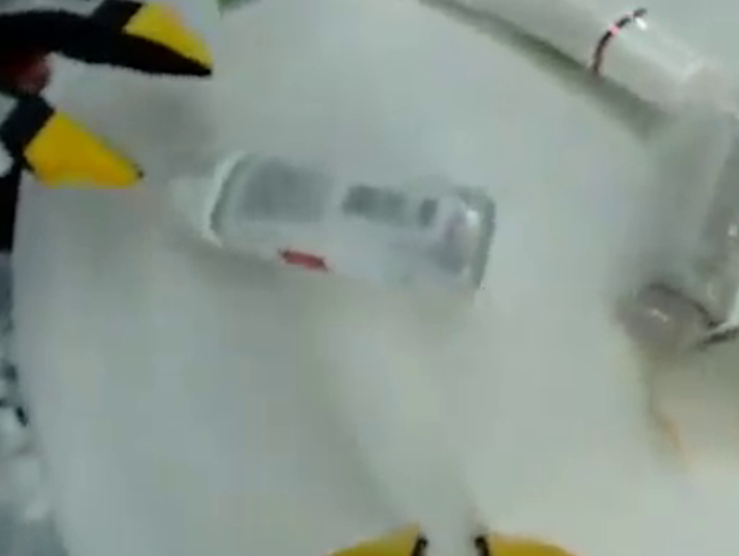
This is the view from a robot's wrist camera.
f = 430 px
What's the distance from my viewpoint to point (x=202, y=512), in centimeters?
about 13.1 centimeters
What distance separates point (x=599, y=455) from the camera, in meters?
about 0.111 meters
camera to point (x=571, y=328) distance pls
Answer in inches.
about 5.0 inches
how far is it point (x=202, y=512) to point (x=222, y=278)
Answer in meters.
about 0.087 meters
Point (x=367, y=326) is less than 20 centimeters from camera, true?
yes
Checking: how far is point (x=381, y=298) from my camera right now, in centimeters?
about 14.2 centimeters
